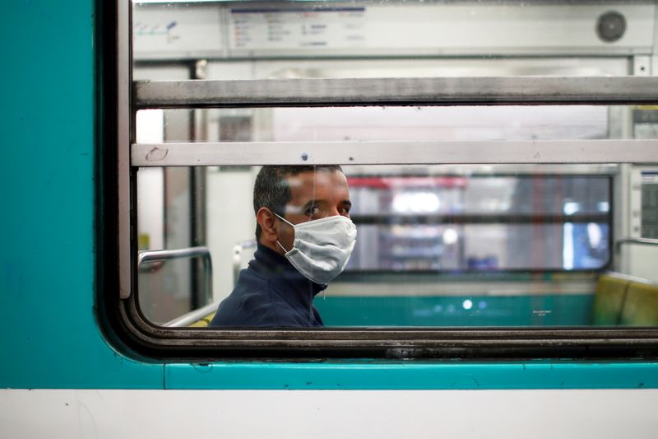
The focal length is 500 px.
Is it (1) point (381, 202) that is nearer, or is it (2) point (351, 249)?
(2) point (351, 249)

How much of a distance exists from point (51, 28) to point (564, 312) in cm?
310

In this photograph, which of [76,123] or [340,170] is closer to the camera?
[76,123]

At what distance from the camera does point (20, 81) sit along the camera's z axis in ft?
4.15

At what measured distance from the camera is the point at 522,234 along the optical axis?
3.68 m

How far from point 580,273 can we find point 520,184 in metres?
0.77

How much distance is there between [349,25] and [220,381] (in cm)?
277

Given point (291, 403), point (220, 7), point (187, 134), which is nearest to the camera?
point (291, 403)

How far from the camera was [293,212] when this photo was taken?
163 cm

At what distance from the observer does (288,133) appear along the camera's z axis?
3371mm

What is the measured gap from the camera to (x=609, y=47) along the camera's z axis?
3.35m

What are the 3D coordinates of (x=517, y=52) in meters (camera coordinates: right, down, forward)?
(1.26, -1.12, 3.38)

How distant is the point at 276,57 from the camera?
11.3ft

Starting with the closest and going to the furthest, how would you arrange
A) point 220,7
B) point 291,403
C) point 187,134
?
point 291,403, point 187,134, point 220,7

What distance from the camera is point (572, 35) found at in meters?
3.37

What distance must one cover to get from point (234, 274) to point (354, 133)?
1.23m

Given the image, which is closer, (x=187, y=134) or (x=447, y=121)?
(x=187, y=134)

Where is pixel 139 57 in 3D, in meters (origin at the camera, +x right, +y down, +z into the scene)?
(-1.31, -1.12, 3.50)

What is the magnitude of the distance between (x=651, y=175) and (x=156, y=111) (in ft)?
11.0

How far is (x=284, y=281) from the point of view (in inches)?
66.3

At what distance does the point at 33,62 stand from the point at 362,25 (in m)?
2.50

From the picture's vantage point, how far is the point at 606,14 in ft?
10.9

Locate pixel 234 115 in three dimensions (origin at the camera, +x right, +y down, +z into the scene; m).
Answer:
(-0.65, -0.71, 3.45)
